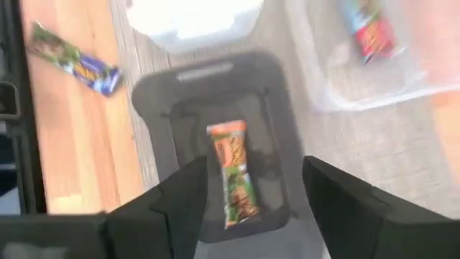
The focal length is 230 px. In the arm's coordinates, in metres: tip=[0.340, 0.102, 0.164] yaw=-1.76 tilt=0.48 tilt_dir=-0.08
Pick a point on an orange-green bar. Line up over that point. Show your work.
Orange-green bar: at (233, 180)
Going straight down, the gripper lands at: (247, 162)
Offset right in the picture ~ -0.014 m
Offset up in the picture ~ -0.021 m
Picture right, in the arm's axes = (cos(yaw), sin(yaw)) = (cos(-1.76), sin(-1.76)) = (-0.188, -0.982)
Picture up, in the arm's axes = (-sin(yaw), cos(yaw)) = (0.982, -0.188)
Move = offset right * picture right + offset up * picture up = -0.014 * (-0.188, -0.982) + (-0.021) * (0.982, -0.188) = (-0.018, 0.018) m
Goal = tip + move = (0.340, 0.102) + (-0.018, 0.018) = (0.322, 0.120) m
Distance to move = sqrt((-0.018)**2 + 0.018**2) = 0.025 m
Lined up before the move (within 0.02 m)? 0.025 >= 0.02, so no
